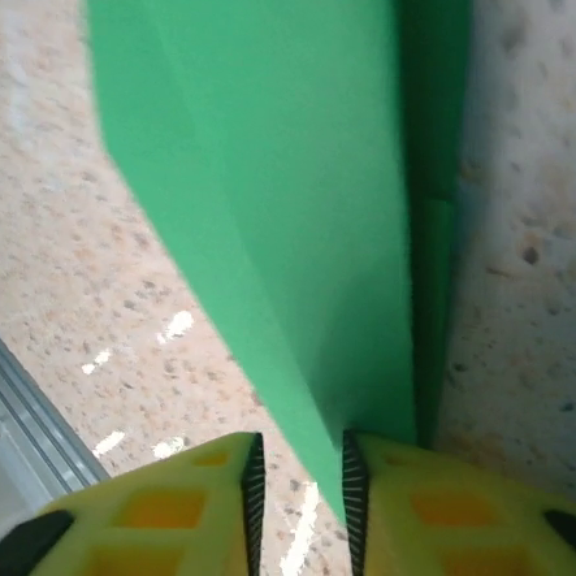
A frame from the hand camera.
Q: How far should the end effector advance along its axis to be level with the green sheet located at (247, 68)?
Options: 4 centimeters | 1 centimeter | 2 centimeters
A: 2 centimeters
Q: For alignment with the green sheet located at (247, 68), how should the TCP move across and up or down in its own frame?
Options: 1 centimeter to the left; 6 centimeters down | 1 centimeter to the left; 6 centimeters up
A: 1 centimeter to the left; 6 centimeters up
